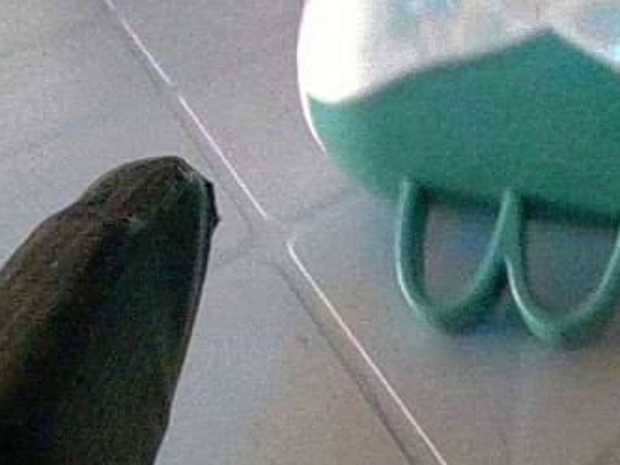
Question: What's the camera's distance to the holder located at (520, 96) (inches)?
Answer: 6.4 in

Question: How far is the point at (402, 340) from where the picture was taken (inches)?
Answer: 6.8 in

Question: which one closer to camera, the point at (253, 307) or the point at (585, 28)?
Answer: the point at (585, 28)

Question: What's nearer the camera in this picture, the point at (83, 62) or the point at (430, 419)?
Answer: the point at (430, 419)

Question: What's the range from the camera to the point at (439, 378) (inches)?
Answer: 6.4 in

Question: The point at (83, 62) to the holder located at (520, 96), how far (inches)?
Answer: 8.9 in

Question: what depth is the point at (421, 152) at
(Unit: inches)
Answer: 7.1 in

